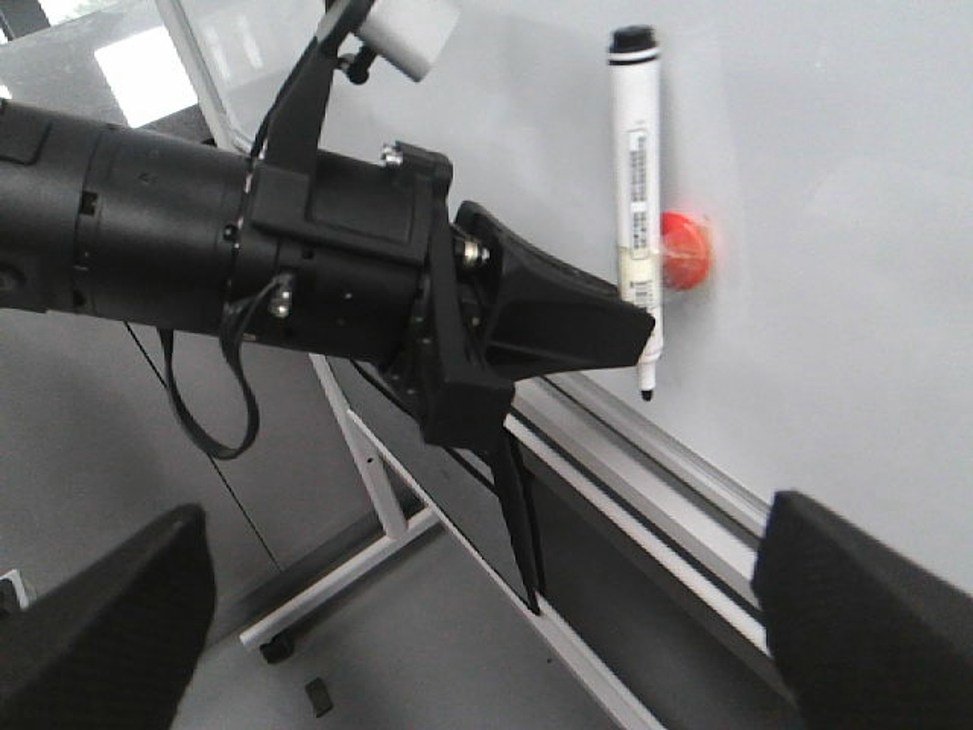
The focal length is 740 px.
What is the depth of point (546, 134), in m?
0.314
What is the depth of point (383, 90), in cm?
43.0
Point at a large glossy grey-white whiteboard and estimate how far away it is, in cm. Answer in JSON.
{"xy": [818, 117], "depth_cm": 20.8}
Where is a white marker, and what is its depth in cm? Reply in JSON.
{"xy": [633, 57], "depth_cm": 23.4}
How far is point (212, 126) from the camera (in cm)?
80.9
